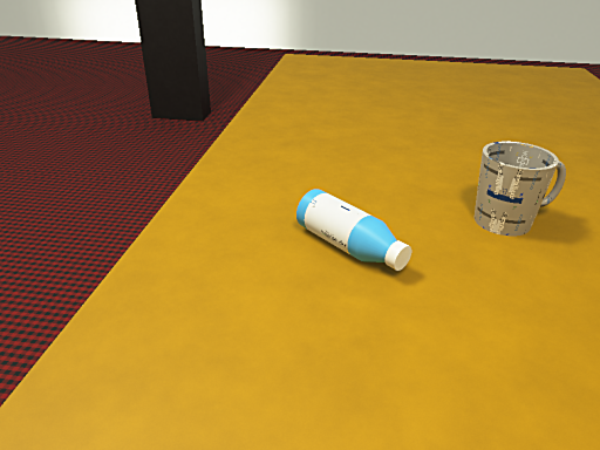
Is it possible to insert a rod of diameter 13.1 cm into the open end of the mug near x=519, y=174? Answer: no
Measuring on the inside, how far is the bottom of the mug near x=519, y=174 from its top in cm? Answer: 9.3
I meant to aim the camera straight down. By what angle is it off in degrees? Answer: 58
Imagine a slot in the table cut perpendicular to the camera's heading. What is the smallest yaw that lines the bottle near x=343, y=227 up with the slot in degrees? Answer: 48
